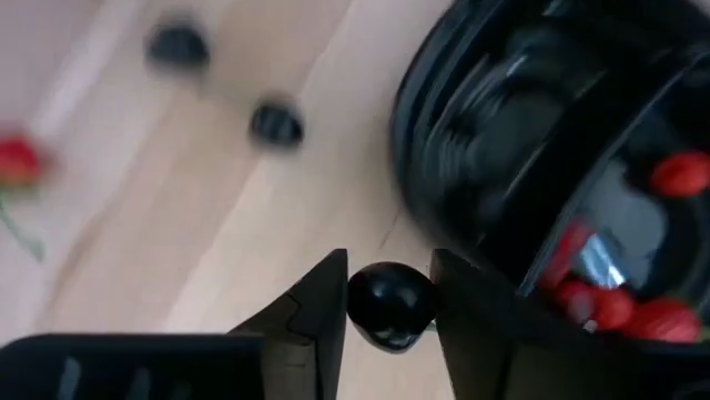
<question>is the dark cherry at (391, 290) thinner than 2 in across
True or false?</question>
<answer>True</answer>
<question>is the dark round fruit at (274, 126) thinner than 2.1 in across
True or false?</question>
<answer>True</answer>
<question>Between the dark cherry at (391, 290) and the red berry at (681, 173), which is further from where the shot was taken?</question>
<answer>red berry</answer>
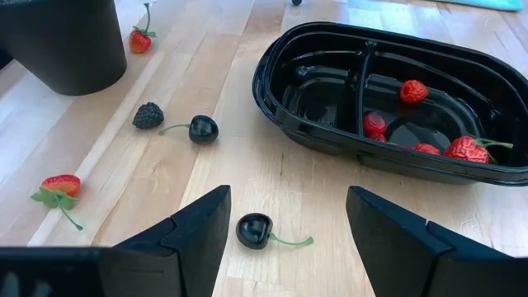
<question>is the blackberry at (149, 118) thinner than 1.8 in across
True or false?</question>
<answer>True</answer>
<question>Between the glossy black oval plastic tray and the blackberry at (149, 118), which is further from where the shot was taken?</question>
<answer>glossy black oval plastic tray</answer>
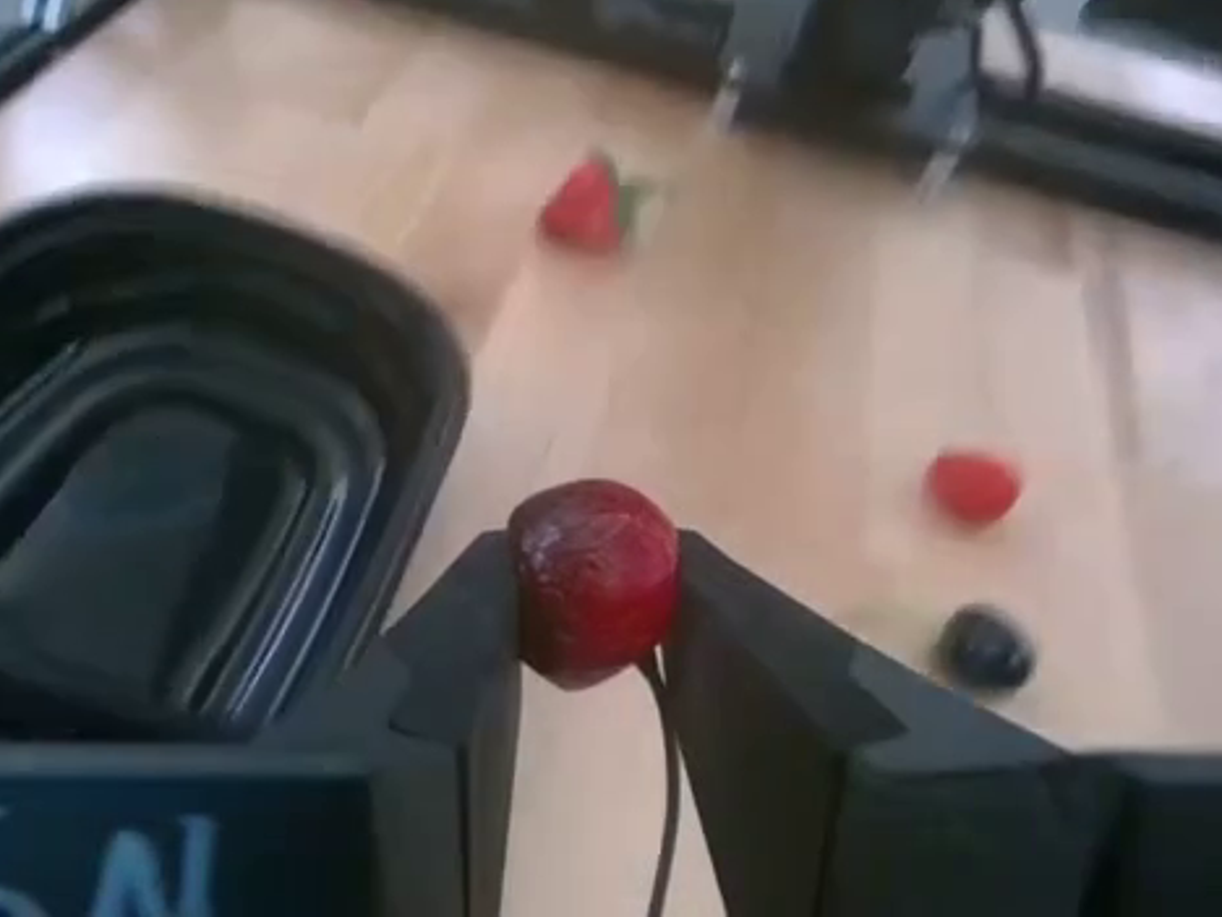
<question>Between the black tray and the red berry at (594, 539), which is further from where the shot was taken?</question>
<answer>black tray</answer>
